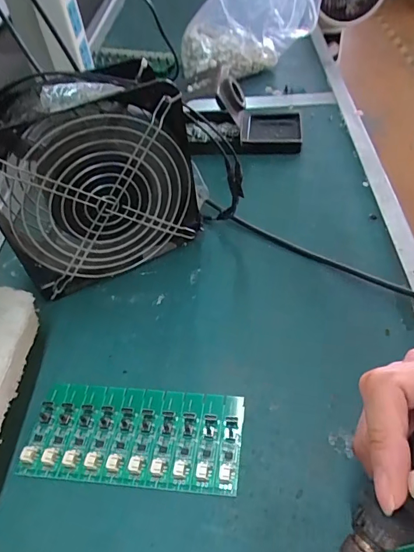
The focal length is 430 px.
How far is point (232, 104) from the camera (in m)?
0.463
